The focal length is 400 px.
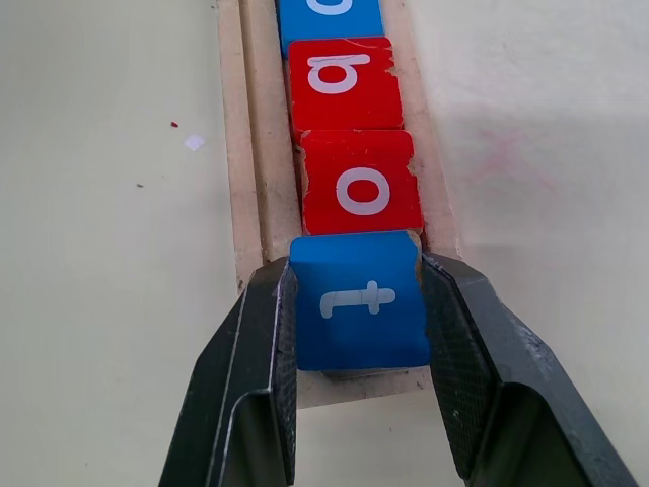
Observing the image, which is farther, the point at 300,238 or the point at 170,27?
the point at 170,27

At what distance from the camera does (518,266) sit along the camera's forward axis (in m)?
0.113

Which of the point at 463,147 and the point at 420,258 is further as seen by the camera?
the point at 463,147

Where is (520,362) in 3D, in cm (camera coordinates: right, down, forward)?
(3.0, 1.8, 6.0)

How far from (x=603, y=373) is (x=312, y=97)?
0.362 feet

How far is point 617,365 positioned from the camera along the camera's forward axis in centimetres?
10.6

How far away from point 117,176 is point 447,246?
0.100 meters

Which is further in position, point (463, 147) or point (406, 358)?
point (463, 147)

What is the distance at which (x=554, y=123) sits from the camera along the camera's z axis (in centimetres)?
12.7

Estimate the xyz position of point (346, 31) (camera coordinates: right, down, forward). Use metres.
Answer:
(0.008, -0.065, 0.123)

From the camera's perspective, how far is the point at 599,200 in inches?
4.73

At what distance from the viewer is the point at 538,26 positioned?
138 millimetres

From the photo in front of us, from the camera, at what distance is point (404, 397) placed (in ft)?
0.327

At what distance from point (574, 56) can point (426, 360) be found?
0.390 feet

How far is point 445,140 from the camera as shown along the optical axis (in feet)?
0.402

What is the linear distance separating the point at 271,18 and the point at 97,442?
0.440 ft

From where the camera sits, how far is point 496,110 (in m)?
0.127

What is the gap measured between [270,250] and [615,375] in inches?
3.88

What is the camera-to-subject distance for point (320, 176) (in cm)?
10.9

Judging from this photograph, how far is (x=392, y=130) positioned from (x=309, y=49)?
36mm

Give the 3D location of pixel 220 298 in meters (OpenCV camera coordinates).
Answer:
(-0.027, 0.015, 0.109)
